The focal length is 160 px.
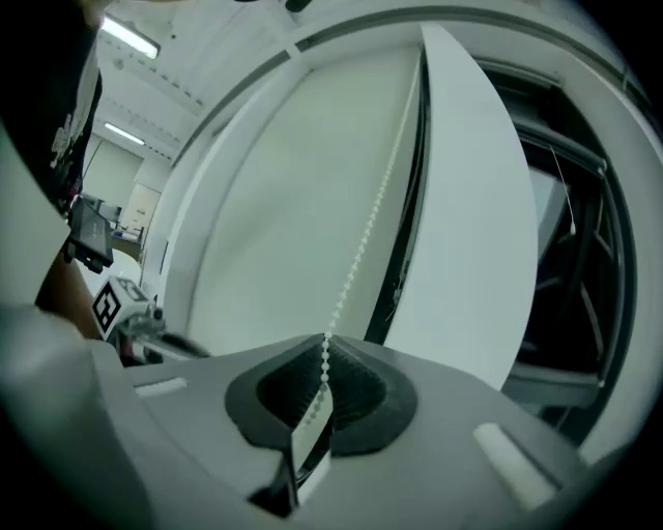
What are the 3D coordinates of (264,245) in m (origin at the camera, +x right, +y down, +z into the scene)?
(-0.181, -0.039, 0.397)

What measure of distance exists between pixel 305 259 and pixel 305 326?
0.464 feet

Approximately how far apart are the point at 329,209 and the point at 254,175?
40.5 cm

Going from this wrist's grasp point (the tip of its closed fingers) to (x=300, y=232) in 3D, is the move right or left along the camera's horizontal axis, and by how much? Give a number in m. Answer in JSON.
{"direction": "left", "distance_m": 0.064}

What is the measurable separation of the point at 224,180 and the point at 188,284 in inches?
18.71

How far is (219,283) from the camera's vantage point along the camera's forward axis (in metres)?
0.464

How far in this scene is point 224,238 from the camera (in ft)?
1.641

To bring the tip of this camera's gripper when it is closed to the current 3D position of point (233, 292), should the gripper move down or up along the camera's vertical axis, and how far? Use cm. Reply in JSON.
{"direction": "down", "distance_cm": 4.5}

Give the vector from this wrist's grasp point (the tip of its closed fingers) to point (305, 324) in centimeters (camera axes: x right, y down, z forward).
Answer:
(-4.8, 7.9, 19.6)

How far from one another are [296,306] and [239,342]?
241 millimetres

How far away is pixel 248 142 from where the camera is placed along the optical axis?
0.577 metres

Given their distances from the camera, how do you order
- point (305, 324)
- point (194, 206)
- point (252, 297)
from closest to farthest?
point (305, 324), point (252, 297), point (194, 206)

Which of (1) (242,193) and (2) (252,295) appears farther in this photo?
(1) (242,193)

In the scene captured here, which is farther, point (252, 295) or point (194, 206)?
point (194, 206)

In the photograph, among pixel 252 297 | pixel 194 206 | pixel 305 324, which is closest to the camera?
pixel 305 324

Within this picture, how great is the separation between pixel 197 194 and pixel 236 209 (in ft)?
0.674

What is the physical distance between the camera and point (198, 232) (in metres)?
0.521

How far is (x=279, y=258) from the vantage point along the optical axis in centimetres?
36.5

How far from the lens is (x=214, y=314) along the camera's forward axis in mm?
449

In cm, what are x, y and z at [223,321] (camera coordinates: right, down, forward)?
(-35.0, 19.8, 42.2)

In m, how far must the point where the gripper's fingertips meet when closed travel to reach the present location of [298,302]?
0.222

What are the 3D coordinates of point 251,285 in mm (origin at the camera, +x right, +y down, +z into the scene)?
(-220, 68, 392)

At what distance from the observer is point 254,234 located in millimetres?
426

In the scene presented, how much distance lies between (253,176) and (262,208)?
0.201 metres

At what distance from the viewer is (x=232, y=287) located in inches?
16.81

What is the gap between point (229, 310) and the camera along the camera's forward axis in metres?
0.417

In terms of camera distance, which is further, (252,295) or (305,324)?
(252,295)
